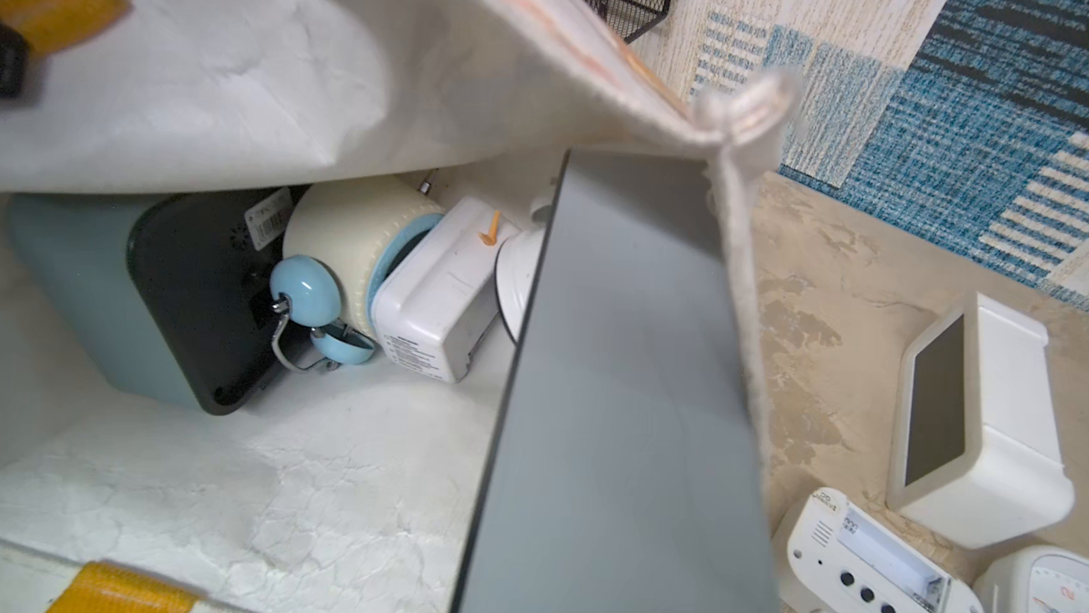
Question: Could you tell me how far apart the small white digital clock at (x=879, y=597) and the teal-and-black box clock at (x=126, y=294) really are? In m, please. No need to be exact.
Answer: 0.33

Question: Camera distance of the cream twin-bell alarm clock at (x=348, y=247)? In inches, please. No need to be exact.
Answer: 9

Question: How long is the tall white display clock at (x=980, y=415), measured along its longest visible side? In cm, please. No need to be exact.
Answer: 14

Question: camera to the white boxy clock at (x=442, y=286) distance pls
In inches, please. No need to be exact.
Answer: 9

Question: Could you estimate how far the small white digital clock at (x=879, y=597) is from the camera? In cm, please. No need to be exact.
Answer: 20

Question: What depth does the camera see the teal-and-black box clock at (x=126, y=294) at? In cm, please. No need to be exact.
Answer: 16

